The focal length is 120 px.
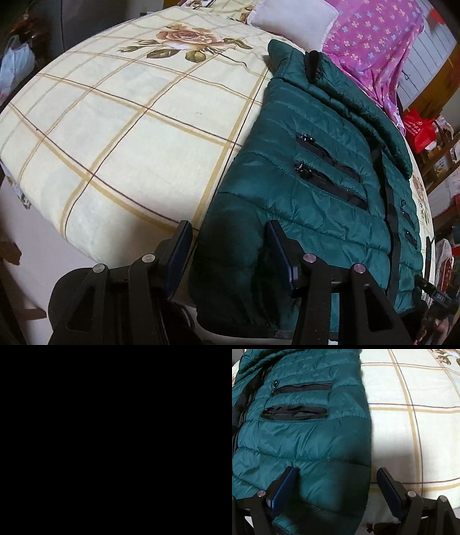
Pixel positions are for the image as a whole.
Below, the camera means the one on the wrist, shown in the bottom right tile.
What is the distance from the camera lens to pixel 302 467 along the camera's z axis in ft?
0.358

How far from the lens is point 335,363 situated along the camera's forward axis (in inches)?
6.31

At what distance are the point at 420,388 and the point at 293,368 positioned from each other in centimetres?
22.1

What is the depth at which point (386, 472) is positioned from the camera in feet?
0.333

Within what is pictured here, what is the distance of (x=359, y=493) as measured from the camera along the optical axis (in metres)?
0.096

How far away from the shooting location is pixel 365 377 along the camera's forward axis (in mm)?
171

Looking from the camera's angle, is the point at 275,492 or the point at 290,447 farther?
the point at 290,447

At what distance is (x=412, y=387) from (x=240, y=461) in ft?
0.902

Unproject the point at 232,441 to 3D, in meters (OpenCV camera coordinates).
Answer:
(-0.202, 0.002, 0.147)

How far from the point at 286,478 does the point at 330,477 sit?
3.6cm

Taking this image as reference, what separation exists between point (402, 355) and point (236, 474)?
357 millimetres

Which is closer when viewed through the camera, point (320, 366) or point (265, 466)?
point (265, 466)

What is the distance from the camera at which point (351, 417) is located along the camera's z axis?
12.1cm

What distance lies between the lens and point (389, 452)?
5.03 inches

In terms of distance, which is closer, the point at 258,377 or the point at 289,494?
the point at 289,494

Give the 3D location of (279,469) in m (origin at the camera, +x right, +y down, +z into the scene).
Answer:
(-0.069, 0.030, 0.112)

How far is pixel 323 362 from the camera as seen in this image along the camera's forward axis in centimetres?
16.6
